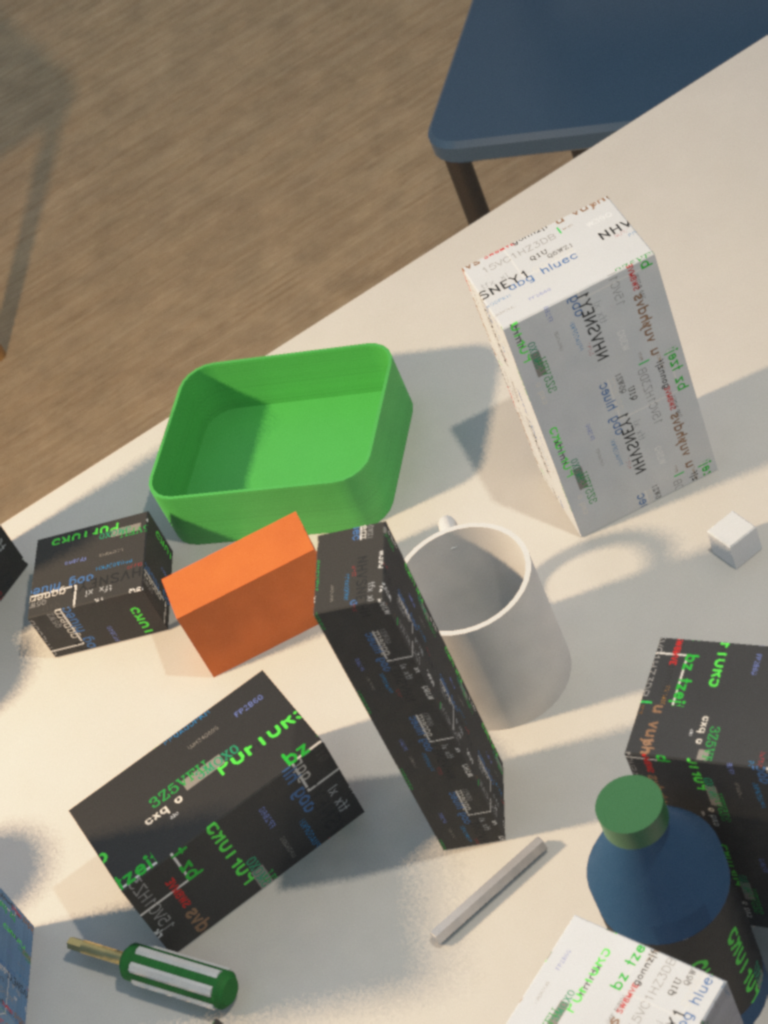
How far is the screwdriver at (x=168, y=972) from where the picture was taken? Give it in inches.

Approx. 40.6 inches.

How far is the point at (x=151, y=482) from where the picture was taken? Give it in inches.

Approx. 49.8 inches.

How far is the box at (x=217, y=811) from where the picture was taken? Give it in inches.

Approx. 40.6 inches.

